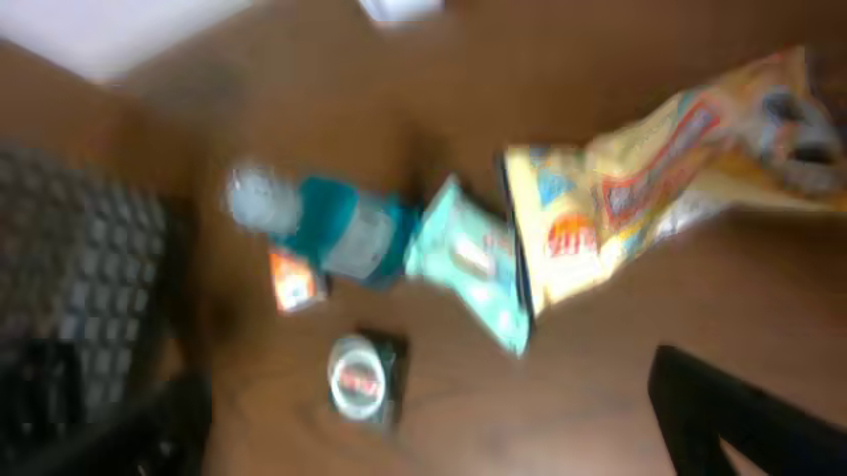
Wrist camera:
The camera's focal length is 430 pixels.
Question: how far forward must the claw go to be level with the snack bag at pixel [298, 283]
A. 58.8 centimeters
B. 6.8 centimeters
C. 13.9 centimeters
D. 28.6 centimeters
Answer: D. 28.6 centimeters

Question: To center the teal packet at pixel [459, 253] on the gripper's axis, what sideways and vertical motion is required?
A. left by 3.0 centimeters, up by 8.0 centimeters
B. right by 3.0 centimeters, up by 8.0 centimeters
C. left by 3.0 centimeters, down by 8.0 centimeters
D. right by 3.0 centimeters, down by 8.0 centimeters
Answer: D. right by 3.0 centimeters, down by 8.0 centimeters

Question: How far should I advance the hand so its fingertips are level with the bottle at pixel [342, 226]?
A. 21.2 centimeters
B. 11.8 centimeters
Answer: A. 21.2 centimeters

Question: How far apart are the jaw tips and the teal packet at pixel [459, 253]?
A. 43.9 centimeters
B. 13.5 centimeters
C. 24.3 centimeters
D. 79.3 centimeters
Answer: C. 24.3 centimeters

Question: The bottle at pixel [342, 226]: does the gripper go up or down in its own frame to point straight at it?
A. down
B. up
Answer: A. down

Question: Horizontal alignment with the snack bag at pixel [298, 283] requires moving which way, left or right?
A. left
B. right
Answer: A. left

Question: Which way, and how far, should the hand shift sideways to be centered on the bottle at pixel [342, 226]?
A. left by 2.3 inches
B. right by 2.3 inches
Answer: A. left by 2.3 inches

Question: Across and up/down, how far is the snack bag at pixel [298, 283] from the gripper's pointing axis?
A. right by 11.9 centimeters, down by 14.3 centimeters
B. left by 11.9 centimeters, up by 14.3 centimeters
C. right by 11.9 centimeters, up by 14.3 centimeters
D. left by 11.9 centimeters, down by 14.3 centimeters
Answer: D. left by 11.9 centimeters, down by 14.3 centimeters

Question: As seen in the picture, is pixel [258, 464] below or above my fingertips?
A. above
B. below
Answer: B. below

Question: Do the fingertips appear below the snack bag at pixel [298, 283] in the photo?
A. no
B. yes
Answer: B. yes

